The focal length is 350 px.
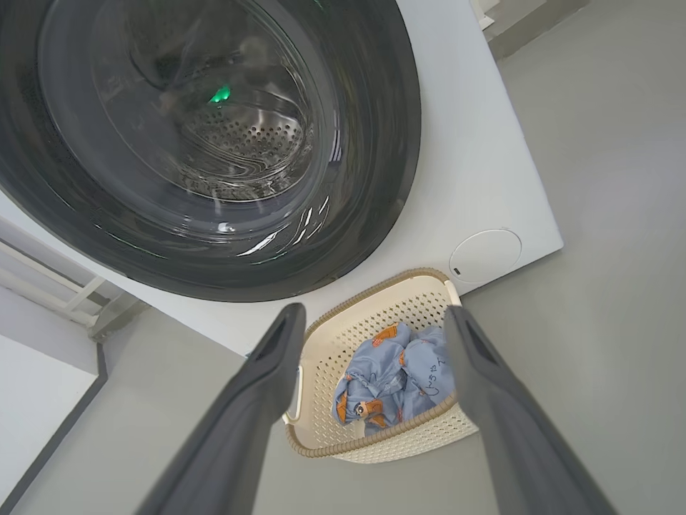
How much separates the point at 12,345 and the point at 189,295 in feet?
4.54

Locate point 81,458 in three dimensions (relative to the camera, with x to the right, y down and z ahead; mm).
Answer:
(-858, 659, 1179)

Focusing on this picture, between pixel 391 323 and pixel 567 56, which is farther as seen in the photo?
pixel 567 56

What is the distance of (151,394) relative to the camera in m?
1.11

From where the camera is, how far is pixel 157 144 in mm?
448

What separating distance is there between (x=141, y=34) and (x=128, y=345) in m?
1.48

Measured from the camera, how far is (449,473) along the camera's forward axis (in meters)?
0.44

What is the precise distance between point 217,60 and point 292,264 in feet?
0.81

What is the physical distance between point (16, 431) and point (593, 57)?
7.775ft

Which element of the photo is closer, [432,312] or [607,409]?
[607,409]

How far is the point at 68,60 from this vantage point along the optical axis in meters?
0.36

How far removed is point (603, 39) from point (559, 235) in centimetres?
65.9

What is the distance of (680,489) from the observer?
0.30 metres

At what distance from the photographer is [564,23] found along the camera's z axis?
3.084 ft

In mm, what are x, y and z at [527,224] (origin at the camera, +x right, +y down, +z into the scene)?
(257, -45, 475)

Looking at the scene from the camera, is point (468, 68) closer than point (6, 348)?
Yes

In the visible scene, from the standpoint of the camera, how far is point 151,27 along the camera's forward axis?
35.5 centimetres

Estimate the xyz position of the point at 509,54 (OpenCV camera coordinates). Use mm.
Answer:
(491, -597, 996)

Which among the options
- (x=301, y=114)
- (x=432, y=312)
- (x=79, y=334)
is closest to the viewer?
(x=301, y=114)

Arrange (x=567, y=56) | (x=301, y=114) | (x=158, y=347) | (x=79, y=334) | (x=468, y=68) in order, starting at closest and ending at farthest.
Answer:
(x=468, y=68) → (x=301, y=114) → (x=567, y=56) → (x=158, y=347) → (x=79, y=334)

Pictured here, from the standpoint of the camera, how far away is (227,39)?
14.28 inches

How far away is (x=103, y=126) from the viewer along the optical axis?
418mm

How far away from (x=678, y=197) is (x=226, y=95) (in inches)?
24.29
